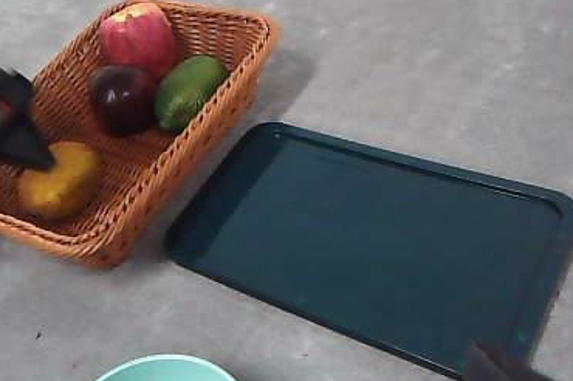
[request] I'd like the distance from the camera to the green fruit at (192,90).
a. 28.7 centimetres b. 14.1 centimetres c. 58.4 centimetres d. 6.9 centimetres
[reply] c. 58.4 centimetres
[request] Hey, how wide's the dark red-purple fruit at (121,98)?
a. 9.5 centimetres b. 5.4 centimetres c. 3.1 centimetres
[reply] b. 5.4 centimetres
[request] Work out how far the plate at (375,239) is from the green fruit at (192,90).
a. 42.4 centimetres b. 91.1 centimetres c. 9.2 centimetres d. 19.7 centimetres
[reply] d. 19.7 centimetres
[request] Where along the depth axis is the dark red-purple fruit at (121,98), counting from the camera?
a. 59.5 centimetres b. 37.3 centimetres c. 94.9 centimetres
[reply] a. 59.5 centimetres
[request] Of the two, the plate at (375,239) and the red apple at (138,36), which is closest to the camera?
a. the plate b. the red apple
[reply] a. the plate
